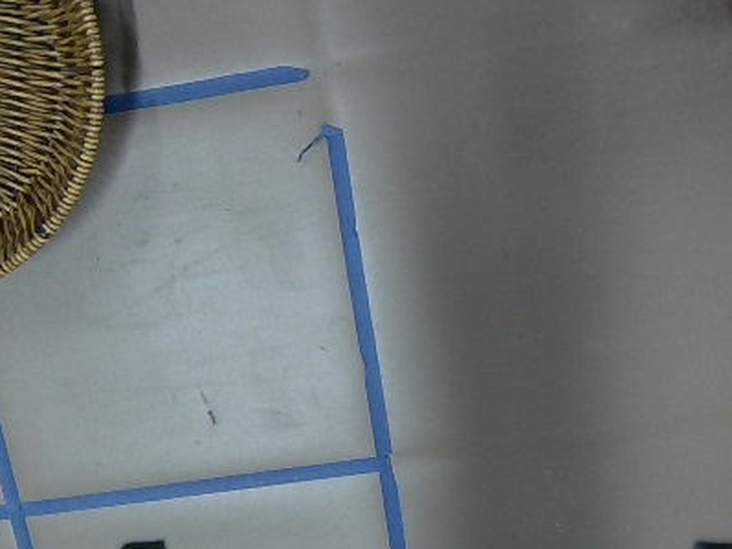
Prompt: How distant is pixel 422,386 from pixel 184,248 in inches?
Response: 6.3 inches

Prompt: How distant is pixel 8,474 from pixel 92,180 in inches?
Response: 7.5 inches

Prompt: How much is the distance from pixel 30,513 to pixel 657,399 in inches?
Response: 15.2 inches

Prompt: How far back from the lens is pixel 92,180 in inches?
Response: 18.9 inches

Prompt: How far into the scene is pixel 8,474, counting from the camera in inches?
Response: 20.3 inches

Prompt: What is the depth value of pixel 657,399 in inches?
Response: 19.7 inches

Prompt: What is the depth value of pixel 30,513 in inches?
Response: 20.5 inches

